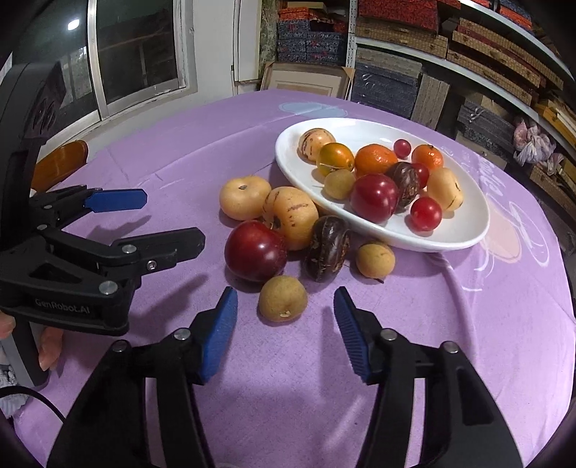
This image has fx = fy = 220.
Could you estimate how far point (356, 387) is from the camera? 4 in
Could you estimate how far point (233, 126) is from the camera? 14 in
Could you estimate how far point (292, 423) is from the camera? 3 in
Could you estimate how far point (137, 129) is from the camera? 37 in
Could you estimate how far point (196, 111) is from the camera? 18 in
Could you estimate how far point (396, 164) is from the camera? 7 in
